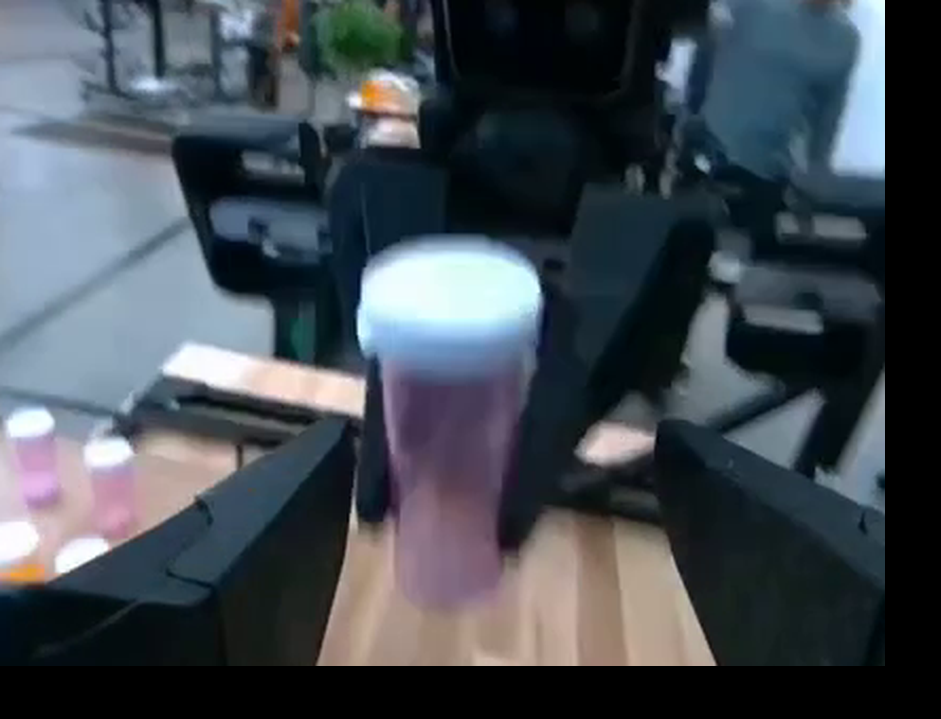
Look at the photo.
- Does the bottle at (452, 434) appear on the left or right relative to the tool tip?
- Left
